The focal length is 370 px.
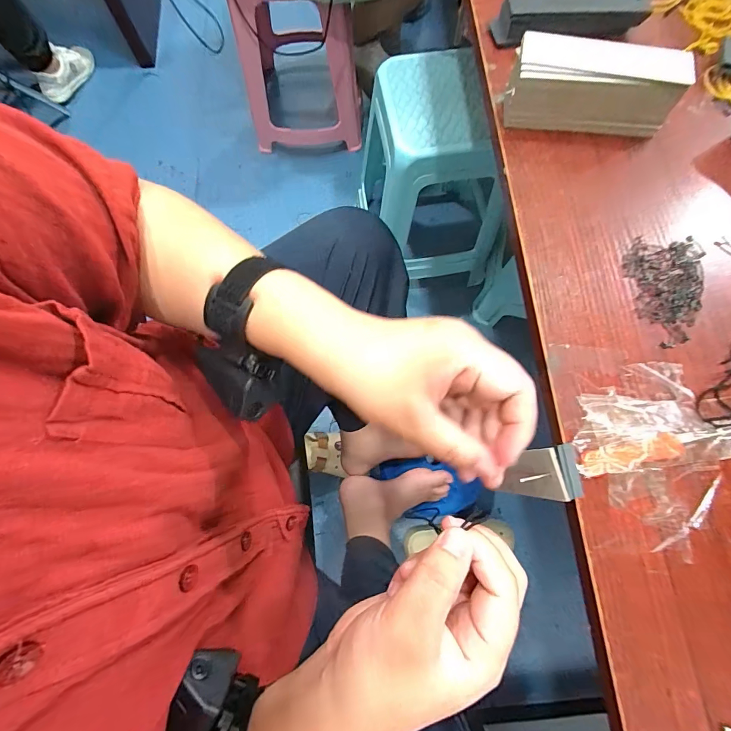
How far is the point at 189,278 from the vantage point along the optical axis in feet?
0.791

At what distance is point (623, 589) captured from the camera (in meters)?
0.219

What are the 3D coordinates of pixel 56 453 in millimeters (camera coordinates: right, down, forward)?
(-128, 36, 154)

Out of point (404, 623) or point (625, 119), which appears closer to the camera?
point (404, 623)

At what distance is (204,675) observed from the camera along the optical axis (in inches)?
8.08

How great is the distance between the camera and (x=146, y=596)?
0.565 ft

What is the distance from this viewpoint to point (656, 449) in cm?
23.8

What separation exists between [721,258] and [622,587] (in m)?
0.253

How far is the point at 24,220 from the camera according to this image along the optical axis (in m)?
0.167

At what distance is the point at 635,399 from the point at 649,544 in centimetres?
9.0

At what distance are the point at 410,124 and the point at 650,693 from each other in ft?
2.547

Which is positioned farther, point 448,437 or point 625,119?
point 625,119

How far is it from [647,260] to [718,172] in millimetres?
118

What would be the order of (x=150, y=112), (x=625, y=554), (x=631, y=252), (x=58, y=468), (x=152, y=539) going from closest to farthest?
(x=58, y=468) < (x=152, y=539) < (x=625, y=554) < (x=631, y=252) < (x=150, y=112)

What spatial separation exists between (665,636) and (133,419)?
1.034ft

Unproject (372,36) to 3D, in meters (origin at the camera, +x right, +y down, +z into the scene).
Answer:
(0.019, -0.911, 1.035)

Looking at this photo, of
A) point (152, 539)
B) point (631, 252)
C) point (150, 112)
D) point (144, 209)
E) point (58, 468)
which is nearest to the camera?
point (58, 468)

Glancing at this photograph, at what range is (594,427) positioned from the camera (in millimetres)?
243

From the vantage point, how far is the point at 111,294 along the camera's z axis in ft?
0.744

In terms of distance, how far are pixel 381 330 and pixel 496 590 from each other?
0.459 ft

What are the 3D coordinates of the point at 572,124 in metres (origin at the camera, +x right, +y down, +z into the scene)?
(0.173, -0.202, 0.313)

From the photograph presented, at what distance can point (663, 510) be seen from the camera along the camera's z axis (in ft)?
0.758

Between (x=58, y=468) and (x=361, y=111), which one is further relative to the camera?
(x=361, y=111)
